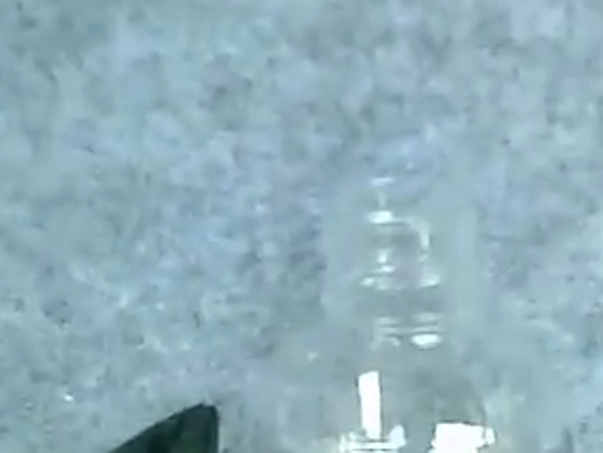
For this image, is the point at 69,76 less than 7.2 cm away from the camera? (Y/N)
N.
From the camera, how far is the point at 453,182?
Approx. 12.9 cm.
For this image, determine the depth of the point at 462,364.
Approx. 13.1 cm.
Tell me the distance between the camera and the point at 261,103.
Approx. 12.6 cm.
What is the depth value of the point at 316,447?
Approx. 13.6 cm.
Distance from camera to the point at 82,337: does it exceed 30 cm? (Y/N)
N.
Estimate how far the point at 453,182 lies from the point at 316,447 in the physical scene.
Approx. 4.3 cm.
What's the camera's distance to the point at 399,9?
Approx. 12.2 cm.
